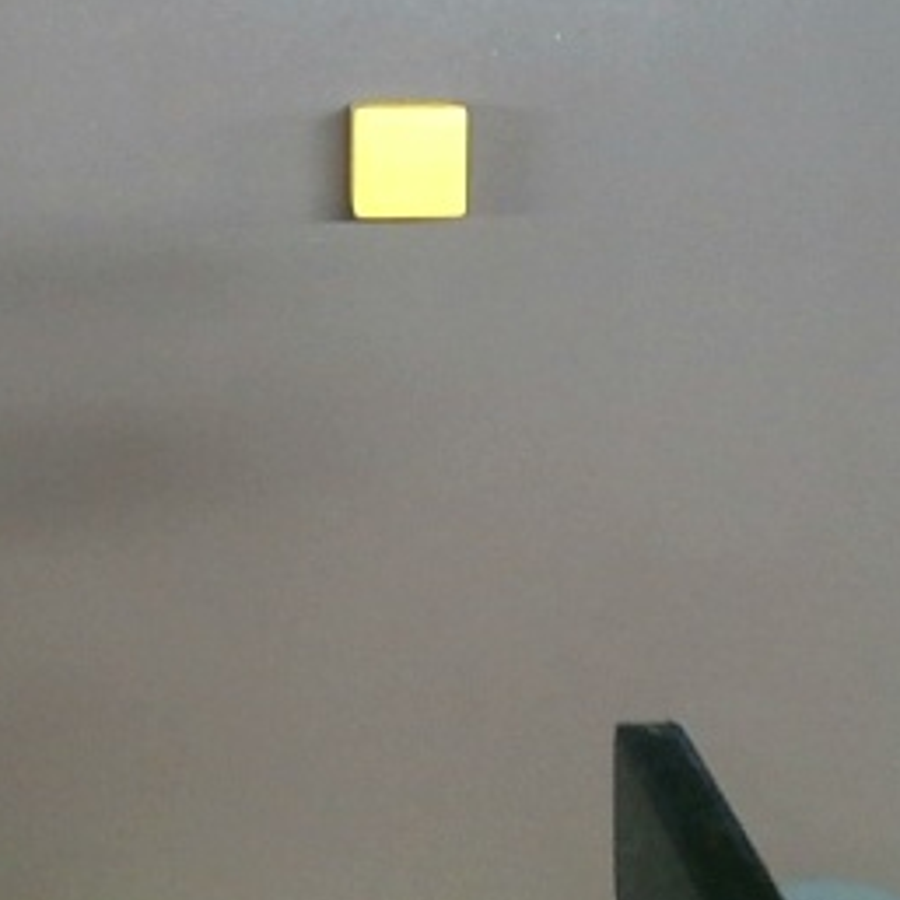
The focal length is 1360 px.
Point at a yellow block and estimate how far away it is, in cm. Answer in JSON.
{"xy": [411, 145], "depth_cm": 63.5}
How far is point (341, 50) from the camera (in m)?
0.652
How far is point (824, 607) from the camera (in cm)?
69.7
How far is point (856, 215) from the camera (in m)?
0.664
